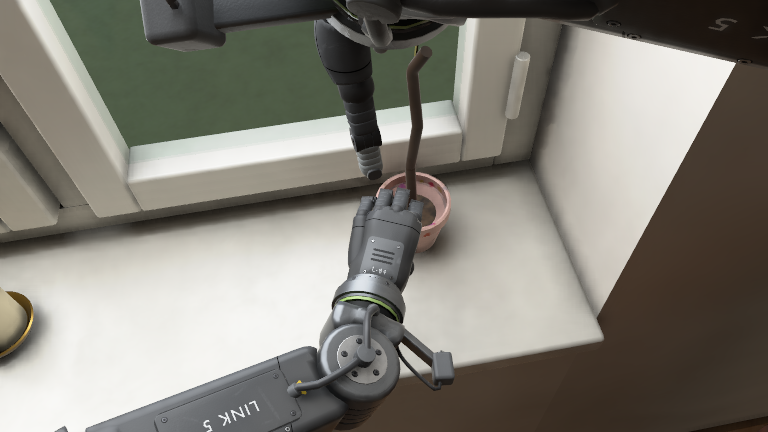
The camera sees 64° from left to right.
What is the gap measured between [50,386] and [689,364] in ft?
2.867

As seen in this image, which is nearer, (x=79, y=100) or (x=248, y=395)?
(x=248, y=395)

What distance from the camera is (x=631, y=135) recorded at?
0.578 m

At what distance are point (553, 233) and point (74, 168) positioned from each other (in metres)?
0.581

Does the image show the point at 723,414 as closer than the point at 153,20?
No

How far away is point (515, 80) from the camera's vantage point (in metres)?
0.691

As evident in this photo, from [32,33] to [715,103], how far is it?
22.51 inches

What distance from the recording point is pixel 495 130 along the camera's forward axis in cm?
76.4

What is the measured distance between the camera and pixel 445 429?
97.6 cm

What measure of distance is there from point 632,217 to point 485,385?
1.157 feet

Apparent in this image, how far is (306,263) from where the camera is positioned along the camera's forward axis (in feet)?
2.560

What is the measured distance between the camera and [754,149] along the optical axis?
508mm

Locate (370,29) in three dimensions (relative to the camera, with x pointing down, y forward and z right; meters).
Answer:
(-0.053, 0.176, -0.004)

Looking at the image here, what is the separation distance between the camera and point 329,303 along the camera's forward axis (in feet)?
2.446

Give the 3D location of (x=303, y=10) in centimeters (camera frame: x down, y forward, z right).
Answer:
(-7.4, 22.3, -2.9)

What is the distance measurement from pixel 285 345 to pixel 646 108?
45.8cm

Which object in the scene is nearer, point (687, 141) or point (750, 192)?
point (687, 141)

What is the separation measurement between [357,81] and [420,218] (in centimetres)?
29.8

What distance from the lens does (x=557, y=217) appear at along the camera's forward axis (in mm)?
802

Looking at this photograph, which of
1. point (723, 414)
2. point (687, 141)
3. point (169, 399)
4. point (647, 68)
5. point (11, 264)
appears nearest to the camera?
point (169, 399)

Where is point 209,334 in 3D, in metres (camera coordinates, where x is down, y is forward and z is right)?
(0.140, 0.726, -0.206)

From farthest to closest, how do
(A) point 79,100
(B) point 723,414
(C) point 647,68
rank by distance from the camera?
(B) point 723,414 → (A) point 79,100 → (C) point 647,68

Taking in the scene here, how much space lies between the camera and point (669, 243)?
61.2cm
